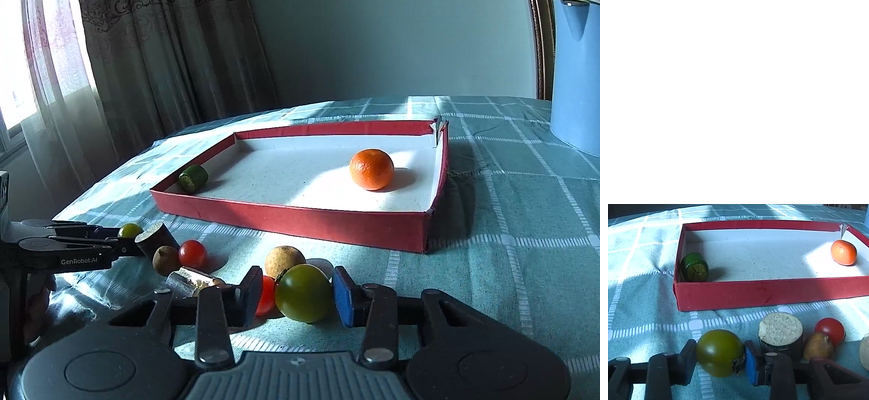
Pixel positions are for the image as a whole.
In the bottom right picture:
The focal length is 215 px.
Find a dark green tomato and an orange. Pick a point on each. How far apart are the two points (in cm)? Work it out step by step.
Dark green tomato: pixel (720, 353), depth ≈ 13.2 cm
Orange: pixel (844, 252), depth ≈ 27.8 cm
Offset in the image plane ≈ 20.7 cm
Depth offset = 27.8 − 13.2 = 14.6 cm
Distance = √(offset in the image plane² + depth offset²) = √(20.7² + 14.6²) = 25.3 cm
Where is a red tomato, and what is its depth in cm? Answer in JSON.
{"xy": [830, 330], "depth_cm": 16.2}
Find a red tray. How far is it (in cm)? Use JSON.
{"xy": [785, 294], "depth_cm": 20.8}
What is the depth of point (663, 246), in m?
0.34
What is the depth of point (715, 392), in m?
0.14
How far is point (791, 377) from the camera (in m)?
0.08
